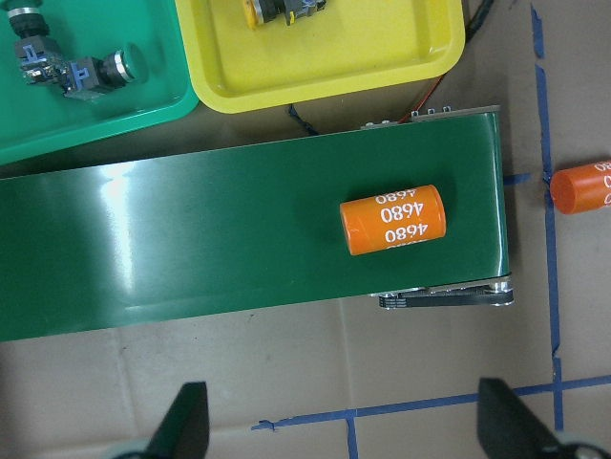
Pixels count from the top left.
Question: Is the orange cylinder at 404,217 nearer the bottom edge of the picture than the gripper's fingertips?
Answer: no

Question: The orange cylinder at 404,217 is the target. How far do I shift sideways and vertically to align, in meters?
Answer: 0.068 to the right and 0.049 up

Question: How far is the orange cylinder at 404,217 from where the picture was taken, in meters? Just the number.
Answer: 0.371

